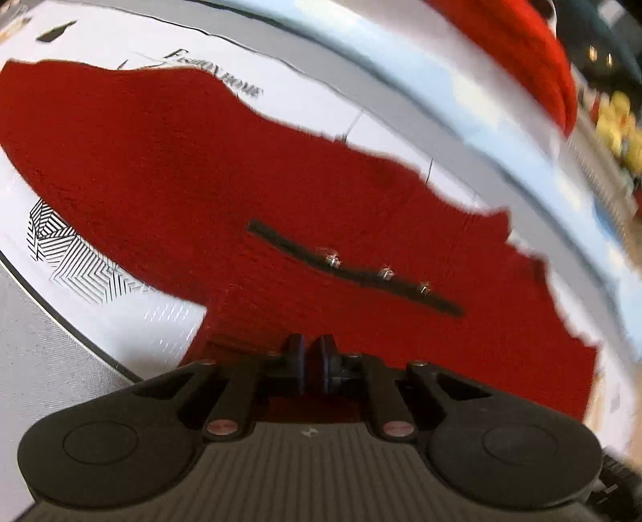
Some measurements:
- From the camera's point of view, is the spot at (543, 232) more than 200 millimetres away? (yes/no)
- Yes
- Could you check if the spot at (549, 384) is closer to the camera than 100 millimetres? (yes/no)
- No
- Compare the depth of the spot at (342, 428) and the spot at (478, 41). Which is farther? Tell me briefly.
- The spot at (478, 41) is farther.
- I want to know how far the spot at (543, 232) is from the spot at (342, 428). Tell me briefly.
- Roughly 465 millimetres in a straight line.
